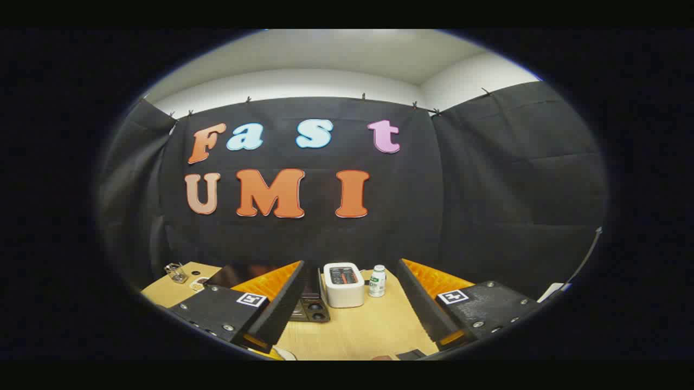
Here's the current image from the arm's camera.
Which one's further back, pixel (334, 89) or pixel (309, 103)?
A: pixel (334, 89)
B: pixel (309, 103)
A
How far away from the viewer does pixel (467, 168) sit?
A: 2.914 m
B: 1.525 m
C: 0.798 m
C
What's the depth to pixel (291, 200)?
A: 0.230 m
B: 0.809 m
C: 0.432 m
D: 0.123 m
B
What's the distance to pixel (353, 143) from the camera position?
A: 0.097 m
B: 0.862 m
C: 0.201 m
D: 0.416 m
B
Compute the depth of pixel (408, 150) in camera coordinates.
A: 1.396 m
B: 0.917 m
B
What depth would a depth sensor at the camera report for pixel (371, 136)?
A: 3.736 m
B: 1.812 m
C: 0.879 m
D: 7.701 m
C
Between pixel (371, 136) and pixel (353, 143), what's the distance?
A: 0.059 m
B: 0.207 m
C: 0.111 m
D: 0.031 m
C
